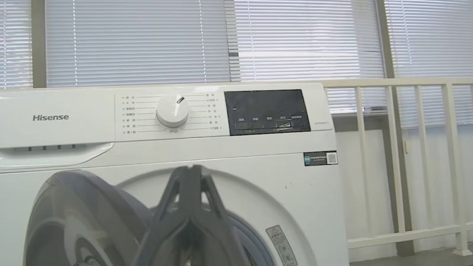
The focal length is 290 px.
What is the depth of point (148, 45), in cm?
139.9
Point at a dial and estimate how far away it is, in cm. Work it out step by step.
Position in the image: (173, 111)
Edge pixels: (172, 94), (172, 128)
Span in the image = 128 - 94 = 34 px
Actual span ≈ 5.5 cm
Distance = focal length × actual span / span in the image = 290 × 5.5 / 34 = 46.9 cm
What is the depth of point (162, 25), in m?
1.420
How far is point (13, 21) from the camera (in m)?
1.295
